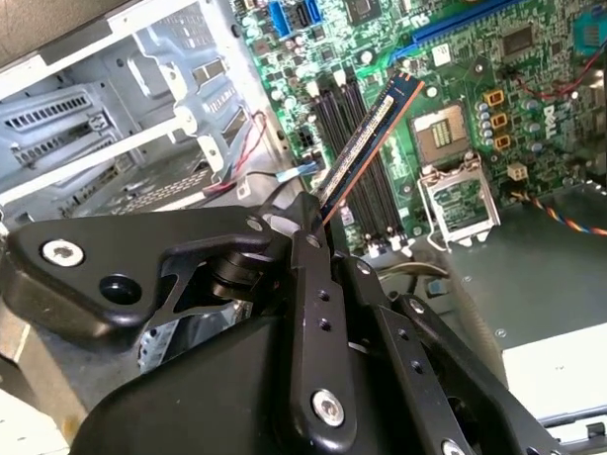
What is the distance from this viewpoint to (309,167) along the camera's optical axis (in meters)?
0.32

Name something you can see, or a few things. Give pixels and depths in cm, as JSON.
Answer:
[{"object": "ram", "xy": [367, 136], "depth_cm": 13.7}]

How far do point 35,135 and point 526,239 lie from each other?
362 mm

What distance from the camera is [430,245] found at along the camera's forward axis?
14.78 inches

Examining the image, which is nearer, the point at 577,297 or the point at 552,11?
the point at 577,297

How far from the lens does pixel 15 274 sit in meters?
0.06

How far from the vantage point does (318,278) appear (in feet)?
0.33

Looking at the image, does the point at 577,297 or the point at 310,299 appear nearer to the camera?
the point at 310,299

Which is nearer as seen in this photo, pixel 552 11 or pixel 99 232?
pixel 99 232

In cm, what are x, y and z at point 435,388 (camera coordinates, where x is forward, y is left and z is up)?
(7.8, -2.7, -3.2)

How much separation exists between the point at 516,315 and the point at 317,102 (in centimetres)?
20.6

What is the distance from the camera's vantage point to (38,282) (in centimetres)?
6.2

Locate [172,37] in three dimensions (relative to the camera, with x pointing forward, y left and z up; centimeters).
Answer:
(19.9, 6.7, 9.8)

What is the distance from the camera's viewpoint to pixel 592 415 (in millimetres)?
260

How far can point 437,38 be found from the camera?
28.7 centimetres

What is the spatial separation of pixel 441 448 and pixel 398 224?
29.7cm

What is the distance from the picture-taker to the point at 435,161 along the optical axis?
0.33 m
